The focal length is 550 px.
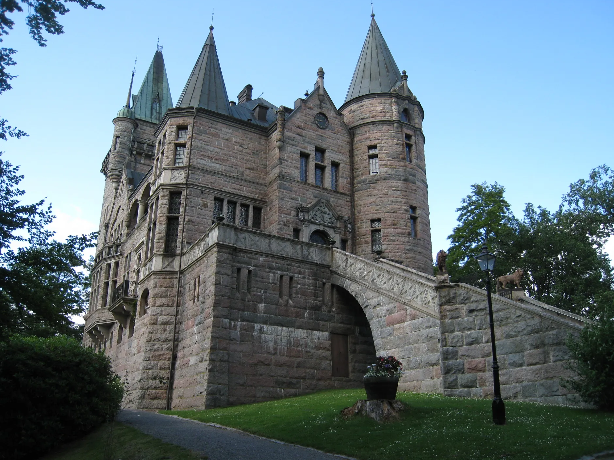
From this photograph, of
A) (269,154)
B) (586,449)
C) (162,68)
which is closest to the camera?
(586,449)

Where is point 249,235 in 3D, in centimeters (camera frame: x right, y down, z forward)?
(-245, 22, 2316)

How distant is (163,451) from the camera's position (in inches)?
462

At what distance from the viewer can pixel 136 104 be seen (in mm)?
53302

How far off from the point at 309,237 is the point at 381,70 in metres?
13.5

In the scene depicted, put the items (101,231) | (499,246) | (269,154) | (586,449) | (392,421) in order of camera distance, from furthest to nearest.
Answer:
(101,231), (499,246), (269,154), (392,421), (586,449)

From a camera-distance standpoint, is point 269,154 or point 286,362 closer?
point 286,362

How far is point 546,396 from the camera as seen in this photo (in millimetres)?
15105

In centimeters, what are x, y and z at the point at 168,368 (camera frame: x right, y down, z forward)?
(-599, 598, 2367)

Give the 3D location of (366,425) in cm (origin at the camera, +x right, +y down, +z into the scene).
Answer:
(144, 471, 1320)

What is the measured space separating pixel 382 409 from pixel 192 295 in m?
12.4

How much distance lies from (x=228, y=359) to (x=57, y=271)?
25.2ft

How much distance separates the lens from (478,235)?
38.4 m

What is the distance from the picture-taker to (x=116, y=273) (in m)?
37.1

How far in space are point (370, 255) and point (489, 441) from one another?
1985 cm

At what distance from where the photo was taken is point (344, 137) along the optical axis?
3343 centimetres

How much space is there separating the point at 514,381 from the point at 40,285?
531 inches

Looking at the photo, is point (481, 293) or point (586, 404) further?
point (481, 293)

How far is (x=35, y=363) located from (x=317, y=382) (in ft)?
37.2

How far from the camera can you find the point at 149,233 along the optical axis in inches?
1120

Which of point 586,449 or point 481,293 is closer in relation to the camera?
point 586,449

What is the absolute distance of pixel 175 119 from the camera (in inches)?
1135

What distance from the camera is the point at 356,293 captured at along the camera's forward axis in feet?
75.7
